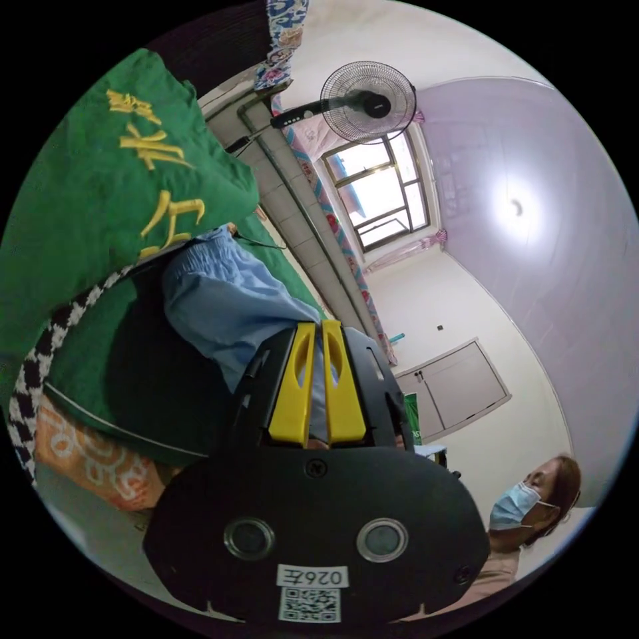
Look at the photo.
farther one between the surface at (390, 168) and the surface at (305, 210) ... The surface at (390, 168).
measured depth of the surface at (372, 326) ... 8 ft.
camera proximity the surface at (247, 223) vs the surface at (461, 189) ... The surface at (247, 223).
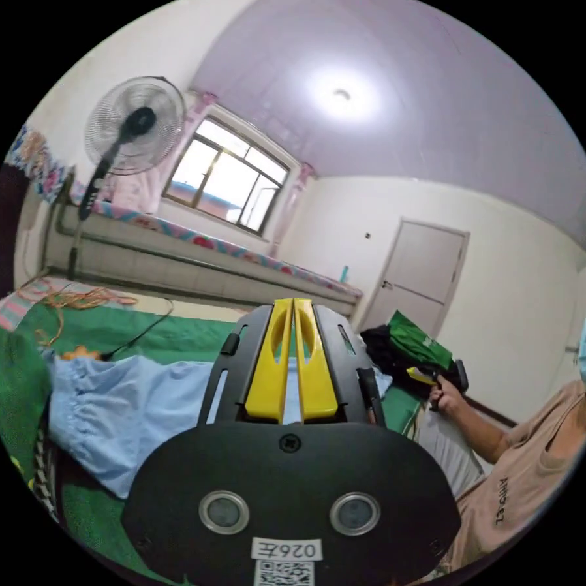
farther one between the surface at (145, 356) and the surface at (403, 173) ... The surface at (403, 173).
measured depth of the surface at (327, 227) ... 12 ft.
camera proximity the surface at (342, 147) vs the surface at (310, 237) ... The surface at (342, 147).
